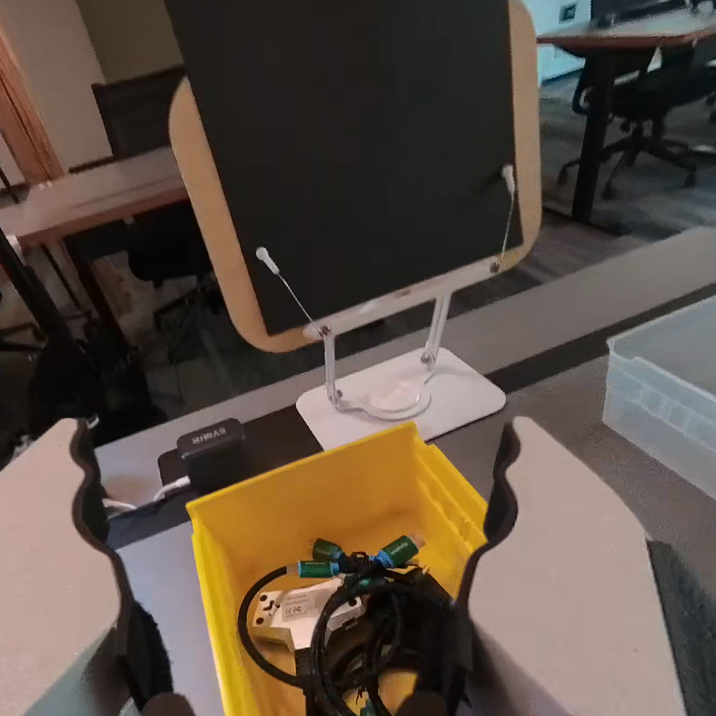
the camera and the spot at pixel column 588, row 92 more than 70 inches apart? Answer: Yes
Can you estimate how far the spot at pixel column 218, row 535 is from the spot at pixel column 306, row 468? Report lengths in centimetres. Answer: 10.0
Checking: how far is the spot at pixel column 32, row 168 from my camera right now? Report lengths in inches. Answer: 86.6
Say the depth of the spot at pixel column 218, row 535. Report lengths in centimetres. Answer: 40.1
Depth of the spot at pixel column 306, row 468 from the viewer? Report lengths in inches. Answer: 16.2
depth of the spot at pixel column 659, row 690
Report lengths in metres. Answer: 0.059
